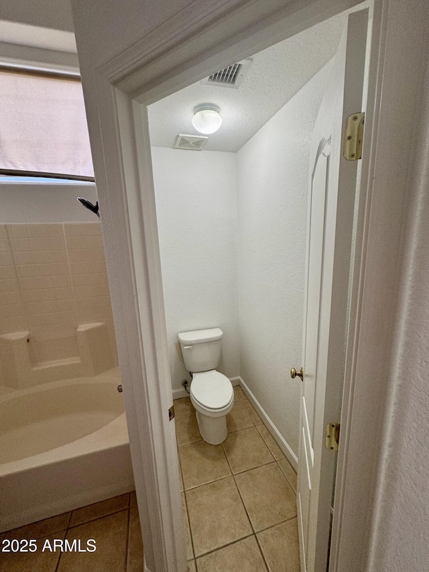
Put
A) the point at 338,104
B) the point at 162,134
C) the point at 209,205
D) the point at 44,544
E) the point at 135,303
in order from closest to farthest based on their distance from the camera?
the point at 338,104, the point at 135,303, the point at 44,544, the point at 162,134, the point at 209,205

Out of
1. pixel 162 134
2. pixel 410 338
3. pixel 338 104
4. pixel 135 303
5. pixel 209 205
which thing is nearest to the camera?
pixel 410 338

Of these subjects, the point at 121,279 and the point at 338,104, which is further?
the point at 121,279

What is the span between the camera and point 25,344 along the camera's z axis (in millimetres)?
1764

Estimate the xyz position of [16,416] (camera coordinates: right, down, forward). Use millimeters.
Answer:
(-1514, 999, 1717)

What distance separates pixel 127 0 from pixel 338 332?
92 centimetres

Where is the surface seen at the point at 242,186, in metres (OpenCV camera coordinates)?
(0.25, -0.86, 1.94)

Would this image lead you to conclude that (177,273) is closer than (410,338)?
No

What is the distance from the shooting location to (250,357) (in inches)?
83.4

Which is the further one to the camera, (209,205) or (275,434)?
(209,205)

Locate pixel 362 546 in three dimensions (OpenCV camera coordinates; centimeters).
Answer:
(36, 63, 54)

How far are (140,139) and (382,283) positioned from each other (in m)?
0.71

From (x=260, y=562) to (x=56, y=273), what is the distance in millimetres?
2189

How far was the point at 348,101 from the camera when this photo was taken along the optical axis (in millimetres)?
483

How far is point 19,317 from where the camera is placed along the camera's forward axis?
5.79ft

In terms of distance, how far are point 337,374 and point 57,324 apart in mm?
2061

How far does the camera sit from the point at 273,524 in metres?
1.21

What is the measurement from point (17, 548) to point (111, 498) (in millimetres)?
440

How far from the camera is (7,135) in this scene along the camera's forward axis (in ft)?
4.86

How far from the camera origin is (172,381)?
2232 millimetres

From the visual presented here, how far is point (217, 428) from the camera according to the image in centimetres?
167

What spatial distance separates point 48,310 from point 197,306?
1.23 m

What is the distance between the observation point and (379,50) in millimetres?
368
